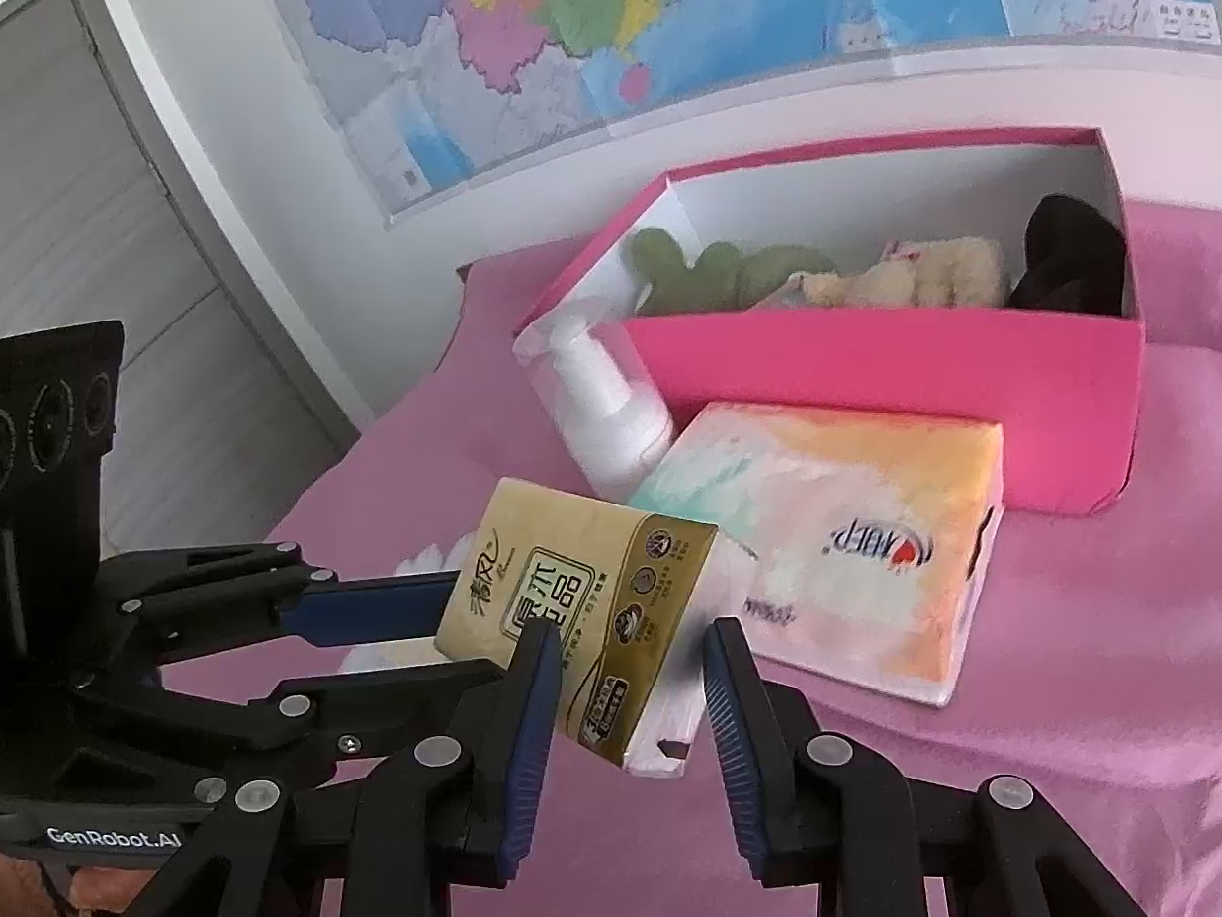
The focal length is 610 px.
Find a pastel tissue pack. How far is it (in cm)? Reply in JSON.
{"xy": [868, 518], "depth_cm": 17.3}
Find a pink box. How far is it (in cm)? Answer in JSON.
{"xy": [1061, 380], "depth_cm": 15.7}
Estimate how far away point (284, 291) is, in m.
1.25
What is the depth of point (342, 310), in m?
1.13
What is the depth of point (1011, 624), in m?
0.18
